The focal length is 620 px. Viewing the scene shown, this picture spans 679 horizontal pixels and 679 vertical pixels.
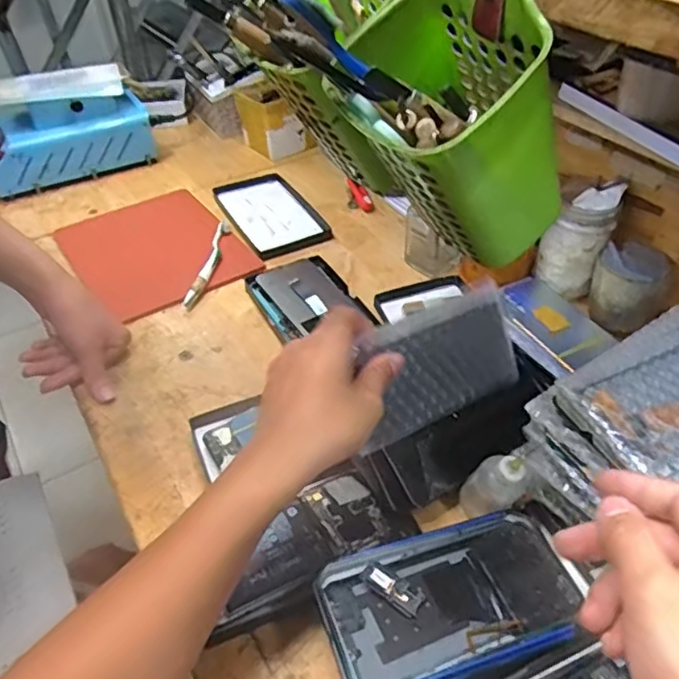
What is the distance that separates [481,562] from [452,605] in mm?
41

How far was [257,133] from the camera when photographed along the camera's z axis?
0.948 m

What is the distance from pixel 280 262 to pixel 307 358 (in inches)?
14.45

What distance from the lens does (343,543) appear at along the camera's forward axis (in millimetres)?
472

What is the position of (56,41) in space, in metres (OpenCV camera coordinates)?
(-0.573, -0.604, 1.261)

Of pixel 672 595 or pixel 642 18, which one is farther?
pixel 672 595

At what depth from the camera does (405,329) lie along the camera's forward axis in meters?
0.471

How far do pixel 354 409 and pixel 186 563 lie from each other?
13.6 centimetres

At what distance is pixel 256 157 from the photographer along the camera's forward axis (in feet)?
3.118

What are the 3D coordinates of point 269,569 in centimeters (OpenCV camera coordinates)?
(-5.1, 16.7, 45.3)

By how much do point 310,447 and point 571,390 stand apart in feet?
0.583

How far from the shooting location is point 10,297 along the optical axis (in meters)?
1.669

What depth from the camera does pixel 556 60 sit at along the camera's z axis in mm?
642

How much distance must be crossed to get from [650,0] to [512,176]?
0.299 feet

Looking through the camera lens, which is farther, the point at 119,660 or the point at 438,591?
the point at 438,591

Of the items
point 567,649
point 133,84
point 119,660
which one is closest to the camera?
point 119,660

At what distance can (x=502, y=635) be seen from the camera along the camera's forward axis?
0.412m

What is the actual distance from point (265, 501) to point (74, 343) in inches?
12.73

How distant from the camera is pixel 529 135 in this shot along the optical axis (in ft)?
0.945

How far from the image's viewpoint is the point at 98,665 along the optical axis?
0.328m

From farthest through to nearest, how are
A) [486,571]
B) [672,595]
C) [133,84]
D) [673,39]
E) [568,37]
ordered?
1. [133,84]
2. [568,37]
3. [486,571]
4. [672,595]
5. [673,39]

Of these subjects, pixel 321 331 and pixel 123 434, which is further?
pixel 123 434

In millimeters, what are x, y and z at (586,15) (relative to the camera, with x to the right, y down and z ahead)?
(97, -128, 246)
